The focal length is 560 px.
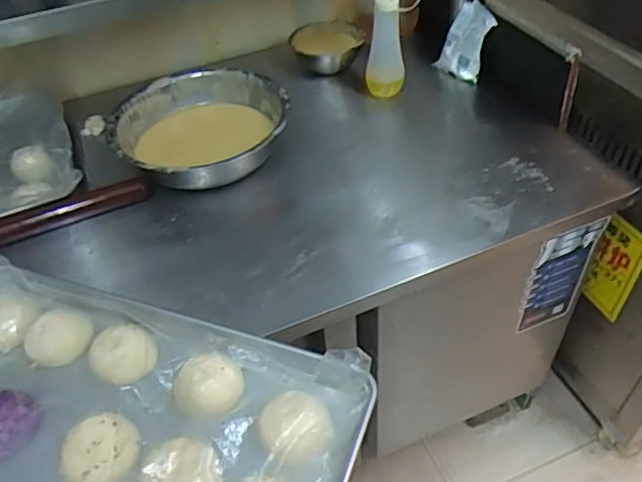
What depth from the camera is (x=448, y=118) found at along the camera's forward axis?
112.2cm

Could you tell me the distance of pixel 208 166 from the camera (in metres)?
0.906

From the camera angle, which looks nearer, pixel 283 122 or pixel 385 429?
pixel 283 122

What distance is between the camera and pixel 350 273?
82.6 centimetres

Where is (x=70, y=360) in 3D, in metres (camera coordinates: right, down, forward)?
(-0.340, 0.162, 0.753)

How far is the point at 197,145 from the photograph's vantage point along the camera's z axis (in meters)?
1.124

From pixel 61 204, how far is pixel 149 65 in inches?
26.09

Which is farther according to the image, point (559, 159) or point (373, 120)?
point (373, 120)

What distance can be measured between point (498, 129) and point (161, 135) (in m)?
0.656

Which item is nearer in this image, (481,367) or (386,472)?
(481,367)

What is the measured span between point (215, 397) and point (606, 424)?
1.104 m

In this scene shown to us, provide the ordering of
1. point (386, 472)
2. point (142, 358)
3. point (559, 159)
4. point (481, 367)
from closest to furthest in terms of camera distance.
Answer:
point (142, 358)
point (559, 159)
point (481, 367)
point (386, 472)

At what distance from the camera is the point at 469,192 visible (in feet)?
3.052

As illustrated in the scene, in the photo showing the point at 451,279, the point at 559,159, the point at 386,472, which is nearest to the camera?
the point at 451,279

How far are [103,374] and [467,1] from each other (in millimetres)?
974

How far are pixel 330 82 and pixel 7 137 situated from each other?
0.681 meters

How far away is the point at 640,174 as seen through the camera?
101.0 cm

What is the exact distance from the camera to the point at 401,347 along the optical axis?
0.952 meters

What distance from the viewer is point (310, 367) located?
67.8 cm

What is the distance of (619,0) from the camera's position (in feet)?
4.456

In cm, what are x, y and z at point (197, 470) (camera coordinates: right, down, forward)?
(-13.3, 24.7, 59.7)

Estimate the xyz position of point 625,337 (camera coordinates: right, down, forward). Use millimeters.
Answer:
(664, 210, 1211)

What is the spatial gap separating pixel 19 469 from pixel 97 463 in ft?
0.324
